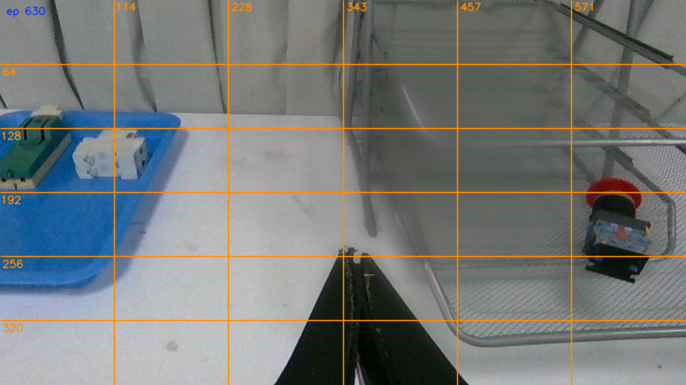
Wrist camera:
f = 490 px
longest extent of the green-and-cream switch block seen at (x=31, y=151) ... 116mm
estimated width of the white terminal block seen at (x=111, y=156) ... 81mm
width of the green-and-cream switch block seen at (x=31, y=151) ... 51mm
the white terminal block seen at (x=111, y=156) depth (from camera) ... 560mm
